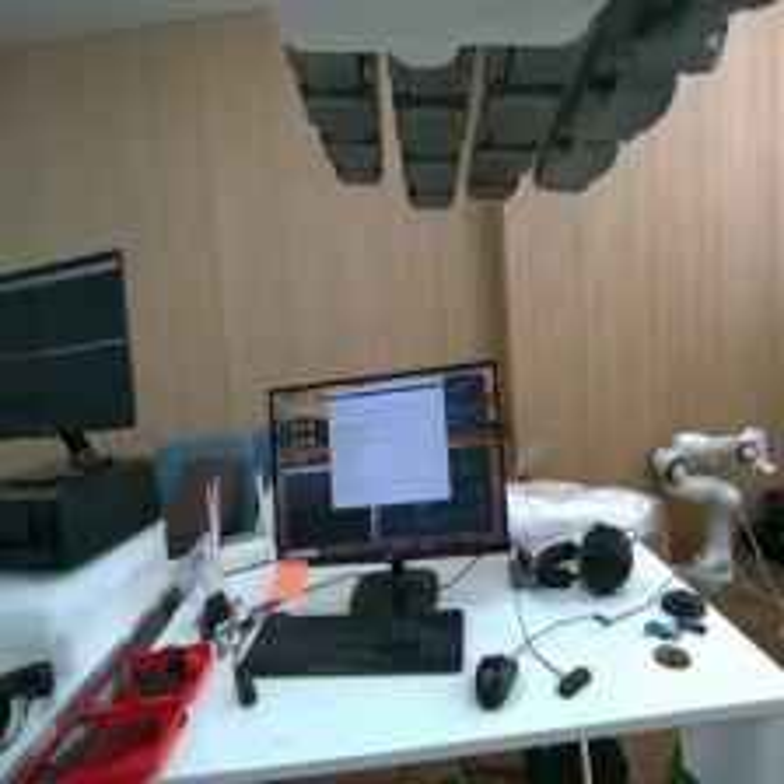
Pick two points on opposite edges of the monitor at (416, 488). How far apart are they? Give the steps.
True span: about 51.9 cm
Opposite edges: (278, 497), (501, 483)
Span in the image = sqrt((501 - 278)^2 + (497 - 483)^2) = 223 px
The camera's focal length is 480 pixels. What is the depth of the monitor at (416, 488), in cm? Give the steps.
Depth = focal length * true span / span in the image = 480 * 51.9 / 223 = 111.7 cm
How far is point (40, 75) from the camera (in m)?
2.756
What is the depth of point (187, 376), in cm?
279.0
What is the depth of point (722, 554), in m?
2.439
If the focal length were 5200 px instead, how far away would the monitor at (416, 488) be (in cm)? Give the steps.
Depth = focal length * true span / span in the image = 5200 * 51.9 / 223 = 1210.2 cm
